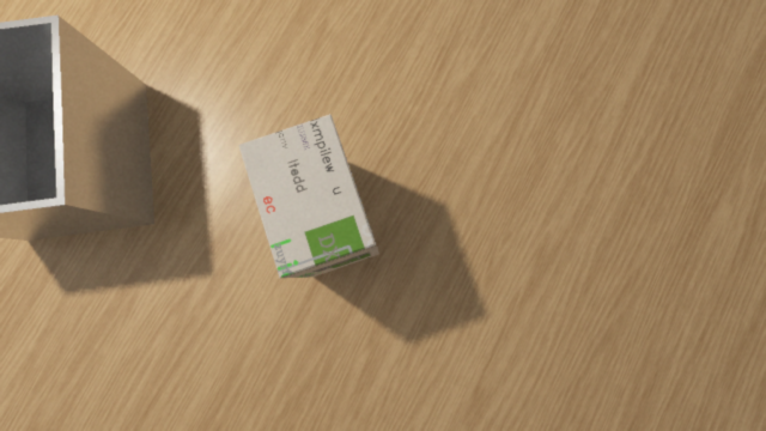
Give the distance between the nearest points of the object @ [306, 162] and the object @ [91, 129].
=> 93mm
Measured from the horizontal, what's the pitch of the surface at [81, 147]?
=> 90 deg
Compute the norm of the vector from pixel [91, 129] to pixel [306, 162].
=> 138mm
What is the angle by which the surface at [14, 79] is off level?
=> 90 deg
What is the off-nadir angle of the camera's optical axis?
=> 8 deg
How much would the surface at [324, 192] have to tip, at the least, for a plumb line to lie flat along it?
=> 90 deg
